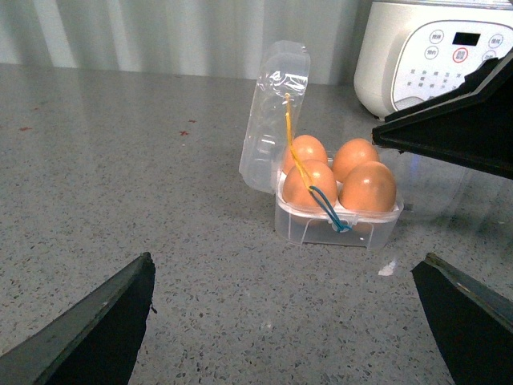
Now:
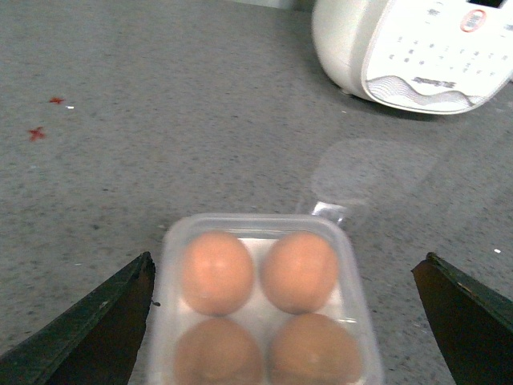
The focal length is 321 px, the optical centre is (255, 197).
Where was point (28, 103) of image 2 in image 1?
[177, 122]
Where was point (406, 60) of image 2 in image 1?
[420, 85]
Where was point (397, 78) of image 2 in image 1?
[416, 98]
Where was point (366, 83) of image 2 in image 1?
[395, 103]
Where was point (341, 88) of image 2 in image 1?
[378, 117]
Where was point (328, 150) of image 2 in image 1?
hidden
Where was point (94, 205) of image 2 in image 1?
[222, 159]
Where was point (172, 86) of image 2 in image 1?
hidden
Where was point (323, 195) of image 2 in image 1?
hidden
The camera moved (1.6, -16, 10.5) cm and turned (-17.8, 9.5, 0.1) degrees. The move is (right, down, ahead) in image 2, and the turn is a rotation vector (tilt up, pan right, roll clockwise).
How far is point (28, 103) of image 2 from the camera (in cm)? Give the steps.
Match in image 1: (177, 122)
Lens distortion: small
With the camera's turn undone = (177, 122) rotated by (17.8, -9.5, -0.1) degrees = (101, -5)
Shift in y = -5 − 103 = -108 px
Pixels from centre = -5 − 197 = -202 px
Depth = (focal length × move down − pixels from centre × move ahead) ÷ shift = (321 × (-16) − (-202) × 10.5) ÷ (-108) = (-5136 − (-2121)) ÷ (-108) = -3015 ÷ (-108) = 27.9 cm
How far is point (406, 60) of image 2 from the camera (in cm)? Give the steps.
Match in image 1: (420, 85)
Lens distortion: small
With the camera's turn undone = (420, 85) rotated by (17.8, -9.5, -0.1) degrees = (379, -31)
Shift in y = -31 − 60 = -91 px
Pixels from centre = -31 − 197 = -228 px
Depth = (focal length × move down − pixels from centre × move ahead) ÷ shift = (321 × (-16) − (-228) × 10.5) ÷ (-91) = (-5136 − (-2394)) ÷ (-91) = -2742 ÷ (-91) = 30.1 cm
